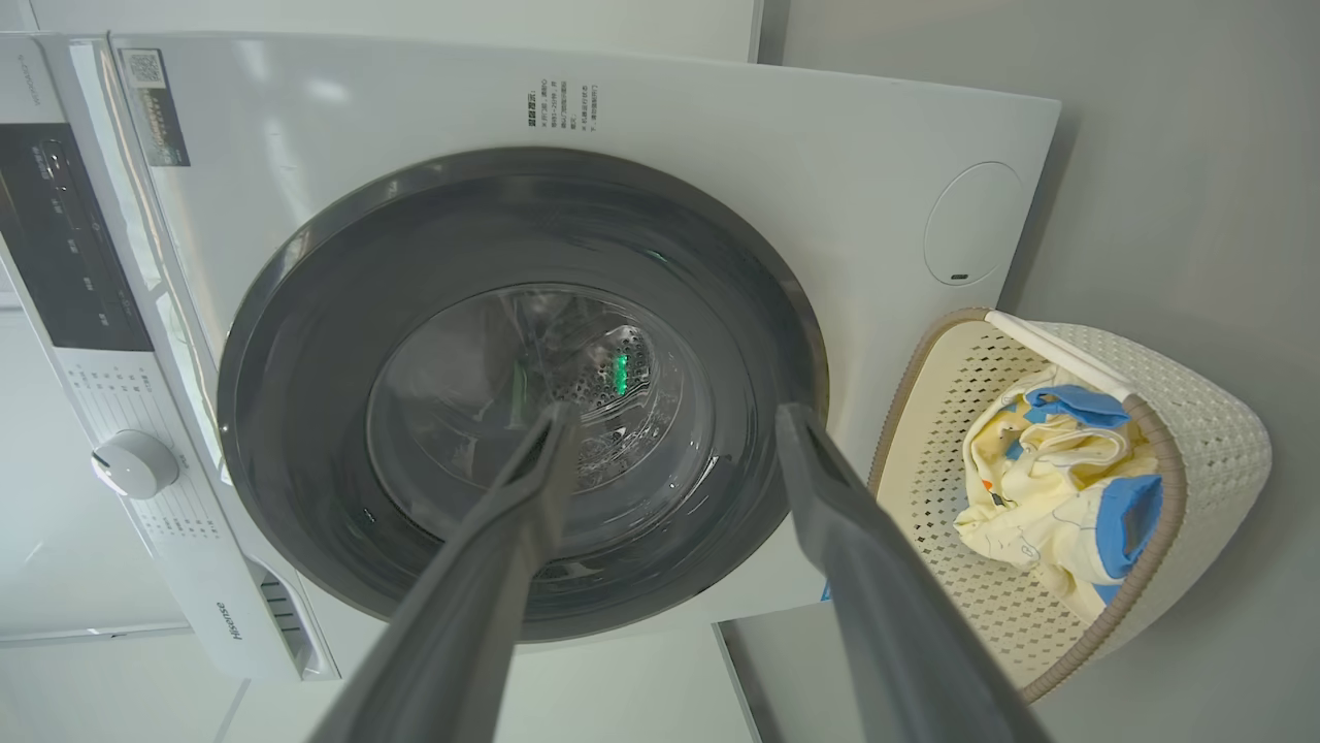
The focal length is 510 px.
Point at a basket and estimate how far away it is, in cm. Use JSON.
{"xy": [983, 347], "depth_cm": 42.3}
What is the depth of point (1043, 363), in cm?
43.5
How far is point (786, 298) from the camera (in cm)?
38.2
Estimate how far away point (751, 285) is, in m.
0.372
